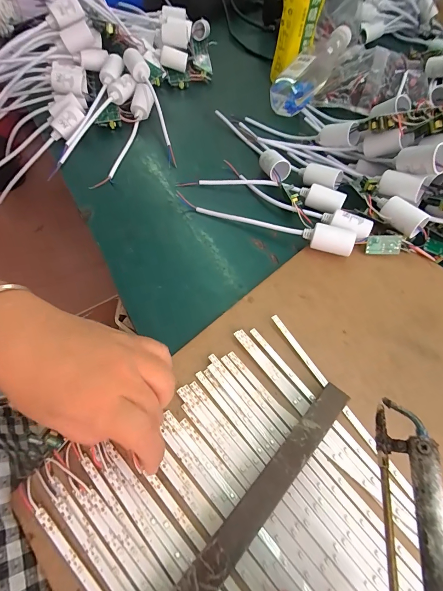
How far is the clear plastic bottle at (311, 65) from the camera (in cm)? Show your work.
Edges: (351, 31), (273, 110)
Real size ≈ 17.9 cm
Size in the image = √((351 − 273)² + (110 − 31)²) = 111 px
Focal length ≈ 310 px
Distance from the camera = focal length × real size ÷ size in the image = 310 × 17.9 ÷ 111 = 50.0 cm
